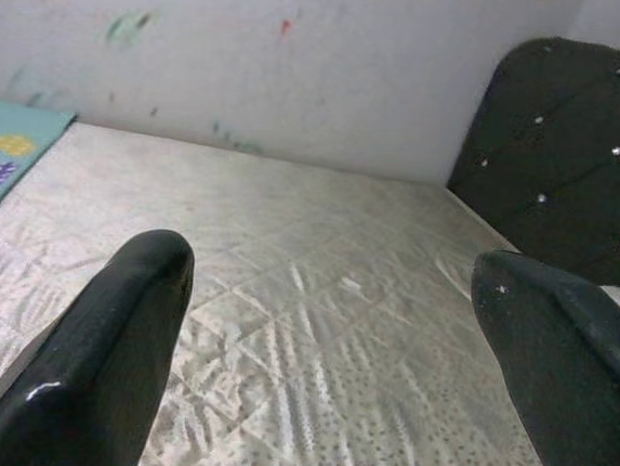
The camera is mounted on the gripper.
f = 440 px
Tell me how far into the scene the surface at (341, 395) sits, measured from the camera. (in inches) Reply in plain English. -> Close to 23.3 inches.
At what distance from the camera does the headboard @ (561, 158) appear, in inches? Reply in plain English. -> The headboard @ (561, 158) sits about 43.7 inches away.
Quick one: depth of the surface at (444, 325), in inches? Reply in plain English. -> Its depth is about 31.7 inches.
